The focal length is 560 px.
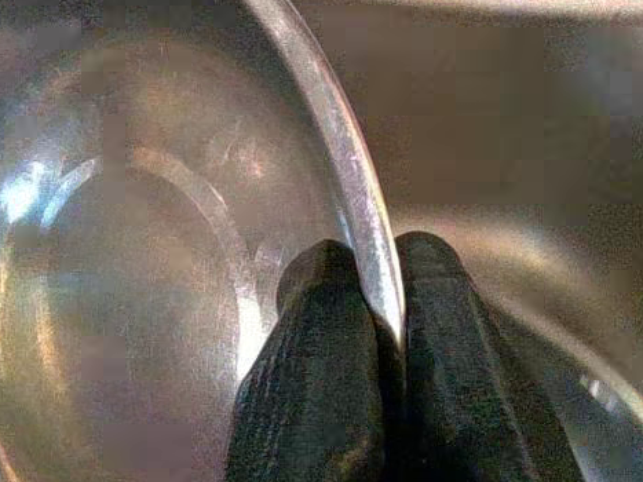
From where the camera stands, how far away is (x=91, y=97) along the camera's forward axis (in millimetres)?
138

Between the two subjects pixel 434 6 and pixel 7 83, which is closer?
pixel 7 83

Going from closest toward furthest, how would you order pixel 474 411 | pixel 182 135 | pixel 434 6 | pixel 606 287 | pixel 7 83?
pixel 474 411 → pixel 182 135 → pixel 7 83 → pixel 434 6 → pixel 606 287

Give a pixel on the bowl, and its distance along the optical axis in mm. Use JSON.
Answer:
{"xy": [119, 283], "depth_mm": 137}

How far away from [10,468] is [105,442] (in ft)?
0.113

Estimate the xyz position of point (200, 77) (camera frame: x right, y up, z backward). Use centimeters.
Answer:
(-2.6, 3.6, -12.0)

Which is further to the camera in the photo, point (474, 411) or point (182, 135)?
point (182, 135)

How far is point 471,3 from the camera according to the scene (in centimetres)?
20.6

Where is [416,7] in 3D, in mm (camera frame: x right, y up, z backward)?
(35, 87, -204)

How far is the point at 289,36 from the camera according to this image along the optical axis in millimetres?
76

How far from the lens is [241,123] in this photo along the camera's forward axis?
0.116 metres

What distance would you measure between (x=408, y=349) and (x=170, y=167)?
8.1 cm

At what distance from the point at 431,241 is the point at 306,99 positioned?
0.091 ft

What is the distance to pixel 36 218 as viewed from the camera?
15.3cm

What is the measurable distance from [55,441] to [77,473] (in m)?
0.011

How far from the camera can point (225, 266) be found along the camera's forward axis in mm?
121

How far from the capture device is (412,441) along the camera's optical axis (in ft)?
0.213

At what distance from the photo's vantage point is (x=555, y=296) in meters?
0.301
